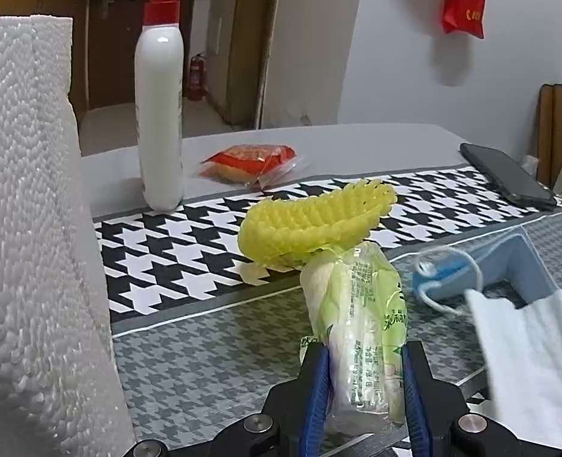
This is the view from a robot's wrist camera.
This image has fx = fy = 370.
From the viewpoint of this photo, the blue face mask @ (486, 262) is 21.4 centimeters away.
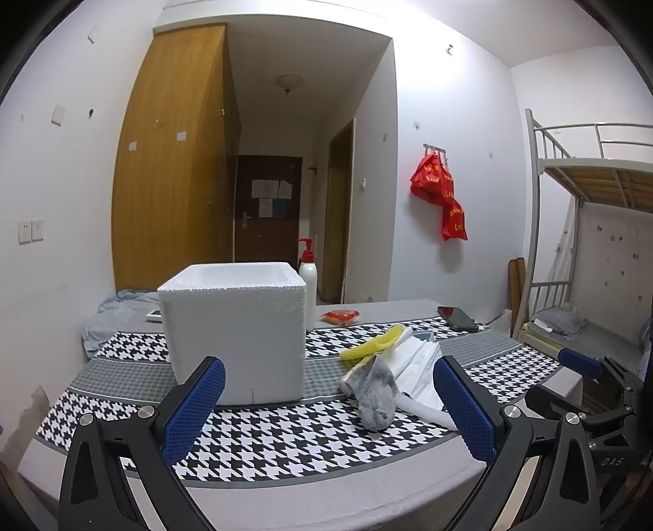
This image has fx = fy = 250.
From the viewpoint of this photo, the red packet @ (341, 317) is 58.2 centimeters away.
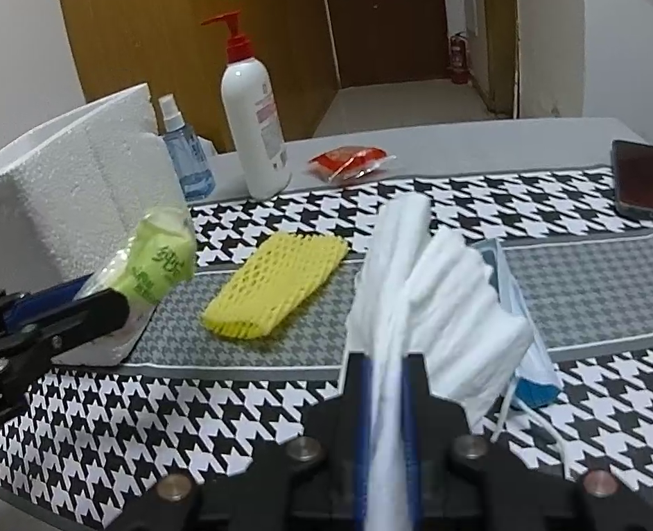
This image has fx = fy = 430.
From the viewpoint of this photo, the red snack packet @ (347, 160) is 42.9 centimeters away.
